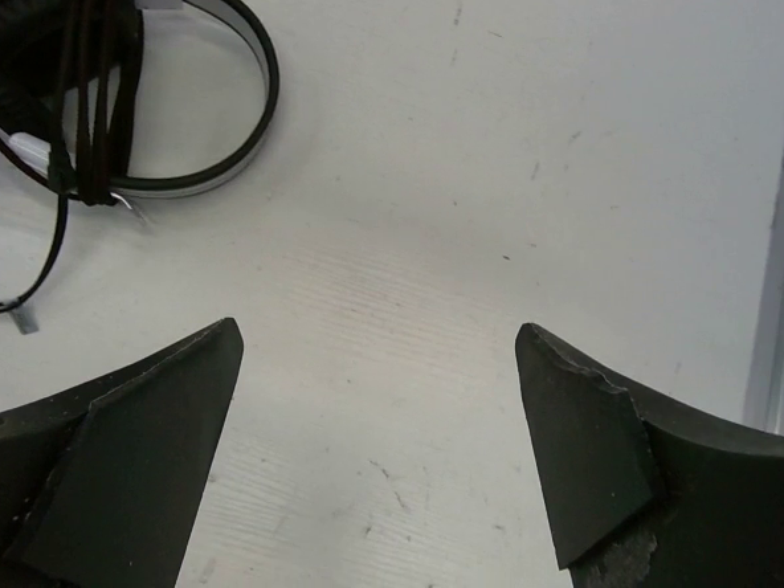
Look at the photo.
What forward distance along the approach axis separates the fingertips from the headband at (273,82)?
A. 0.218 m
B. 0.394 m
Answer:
A
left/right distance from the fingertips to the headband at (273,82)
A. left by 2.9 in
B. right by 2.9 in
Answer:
A
